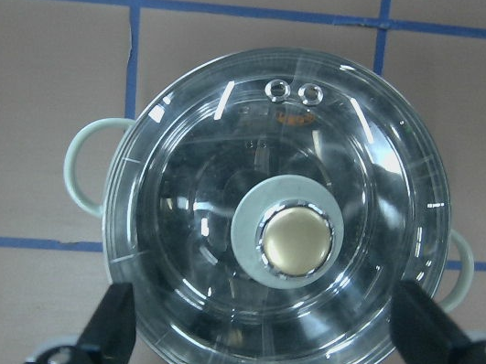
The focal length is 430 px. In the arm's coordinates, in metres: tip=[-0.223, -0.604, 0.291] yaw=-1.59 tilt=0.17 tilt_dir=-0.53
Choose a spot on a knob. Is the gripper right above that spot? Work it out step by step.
Knob: at (297, 240)
Spot straight below the gripper: (240, 245)
Error right in the image ≈ 0.030 m
Error up in the image ≈ 0.007 m
Image right, in the arm's axes = (cos(yaw), sin(yaw)) = (cos(-1.59), sin(-1.59)) = (-0.019, -1.000)
Image up, in the arm's axes = (-sin(yaw), cos(yaw)) = (1.000, -0.019)
Move = error right × image right + error up × image up = 0.030 × (-0.019, -1.000) + 0.007 × (1.000, -0.019) = (0.006, -0.030) m
Goal = tip + move = (-0.223, -0.604) + (0.006, -0.030) = (-0.217, -0.634) m
Length of the move = √(0.006² + (-0.030)²) = 0.031 m
Lined up (within 0.02 m)? 0.031 ≥ 0.02, so no
